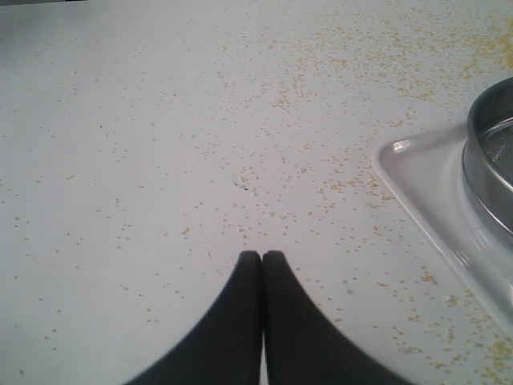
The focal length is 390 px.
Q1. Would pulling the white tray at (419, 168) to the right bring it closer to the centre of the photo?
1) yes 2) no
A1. 2

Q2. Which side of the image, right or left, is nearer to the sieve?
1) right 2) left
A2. 1

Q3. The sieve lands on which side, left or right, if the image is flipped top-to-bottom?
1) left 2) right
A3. 2

